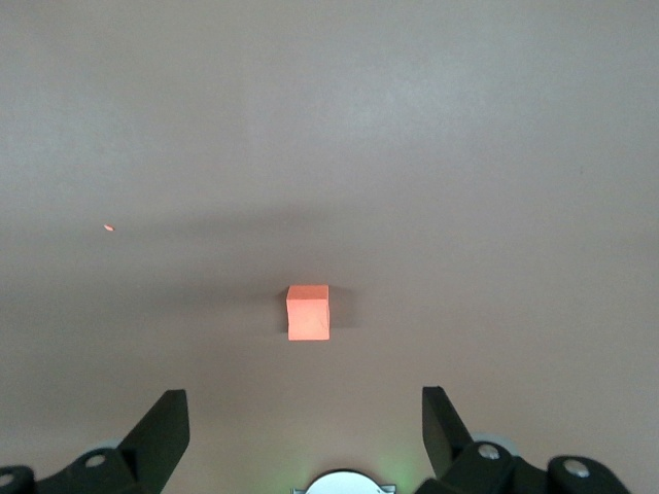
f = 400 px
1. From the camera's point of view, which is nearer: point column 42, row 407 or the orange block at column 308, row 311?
the orange block at column 308, row 311
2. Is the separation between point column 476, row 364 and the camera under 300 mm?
no
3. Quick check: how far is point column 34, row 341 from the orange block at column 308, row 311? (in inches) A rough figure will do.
19 in
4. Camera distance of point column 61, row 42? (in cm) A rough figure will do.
54 cm
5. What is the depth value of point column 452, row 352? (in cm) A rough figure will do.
64 cm
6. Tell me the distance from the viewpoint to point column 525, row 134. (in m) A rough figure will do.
0.55 m
